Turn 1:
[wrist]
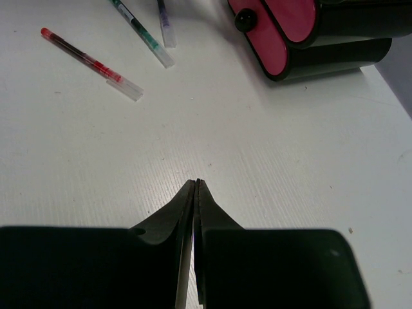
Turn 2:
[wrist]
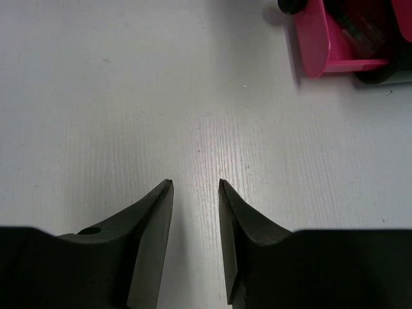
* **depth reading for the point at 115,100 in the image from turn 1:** 11.5 inches
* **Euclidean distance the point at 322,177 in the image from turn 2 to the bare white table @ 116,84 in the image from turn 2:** 9.5 inches
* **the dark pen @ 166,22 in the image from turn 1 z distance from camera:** 13.7 inches
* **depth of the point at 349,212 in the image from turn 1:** 12.2 inches
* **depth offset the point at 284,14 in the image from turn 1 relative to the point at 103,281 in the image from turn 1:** 10.1 inches
